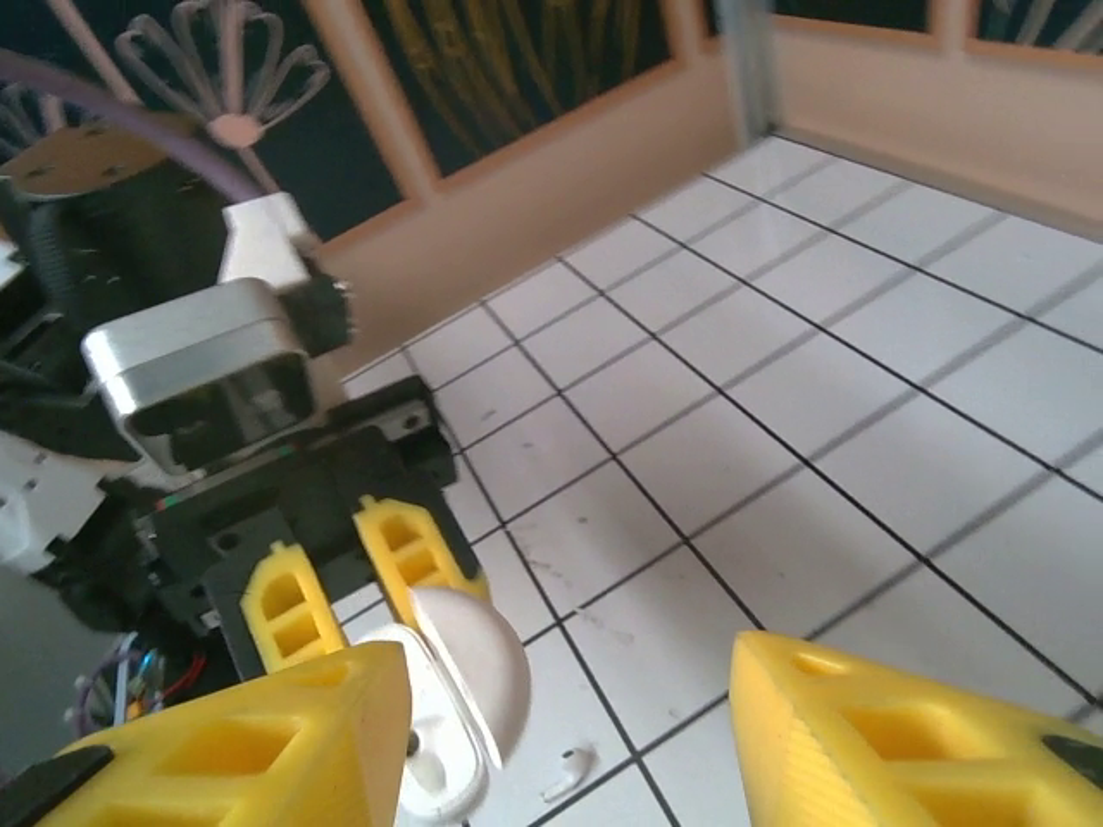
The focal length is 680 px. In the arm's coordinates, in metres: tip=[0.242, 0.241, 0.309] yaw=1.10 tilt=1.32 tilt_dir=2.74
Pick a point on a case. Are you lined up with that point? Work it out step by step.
Case: pixel (452, 698)
Going straight down, the gripper lands: below the picture
Error right in the picture ≈ -0.042 m
Error up in the picture ≈ 0.028 m
Picture right, in the arm's axes = (cos(yaw), sin(yaw)) = (cos(1.10), sin(1.10)) = (0.454, 0.891)
Picture up, in the arm's axes = (-sin(yaw), cos(yaw)) = (-0.891, 0.454)
Move = error right * picture right + error up * picture up = -0.042 * (0.454, 0.891) + 0.028 * (-0.891, 0.454) = (-0.044, -0.025) m
Target = tip + move = (0.242, 0.241) + (-0.044, -0.025) = (0.198, 0.216) m
Length of the move = sqrt((-0.044)^2 + (-0.025)^2) = 0.051 m
Lined up (within 0.02 m)? 0.051 >= 0.02, so no
